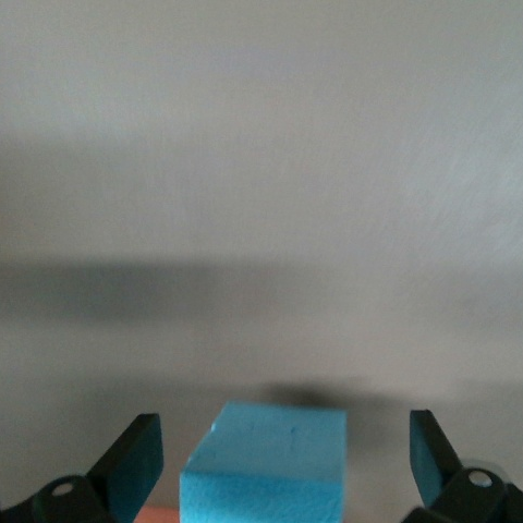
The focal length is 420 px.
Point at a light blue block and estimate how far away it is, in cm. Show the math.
Position in the image: (266, 463)
Opposite edges: (186, 463), (345, 463)
Span in pixels = 345 - 186 = 159 px
Actual span ~ 5.7 cm
Depth = focal length * actual span / span in pixels = 420 * 5.7 / 159 = 15.1 cm
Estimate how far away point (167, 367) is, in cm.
21.3
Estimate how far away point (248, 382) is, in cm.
21.0
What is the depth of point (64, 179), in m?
0.21
